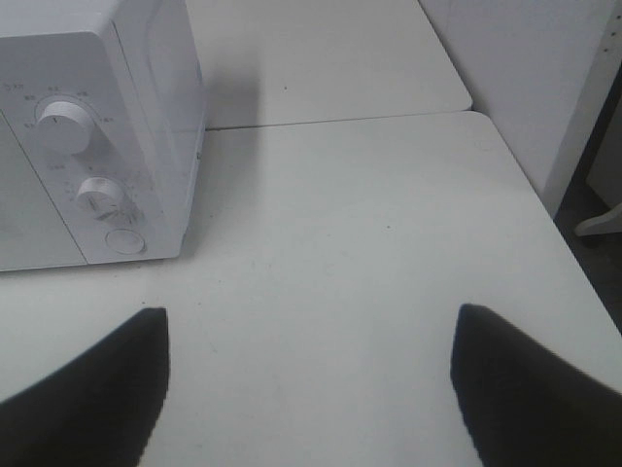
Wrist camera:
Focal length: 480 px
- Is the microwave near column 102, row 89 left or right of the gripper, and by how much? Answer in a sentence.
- The left-right offset of the microwave with respect to the end effector is 5.8 inches left.
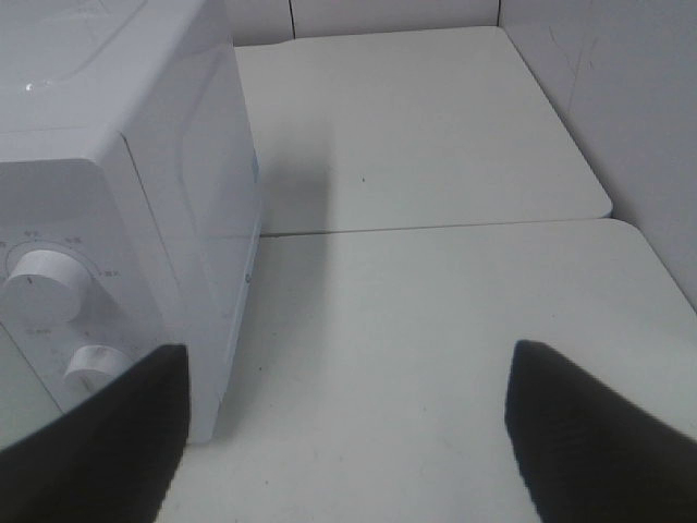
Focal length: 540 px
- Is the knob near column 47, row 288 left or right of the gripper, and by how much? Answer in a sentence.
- The left-right offset of the knob near column 47, row 288 with respect to the end effector is 5.8 inches left.
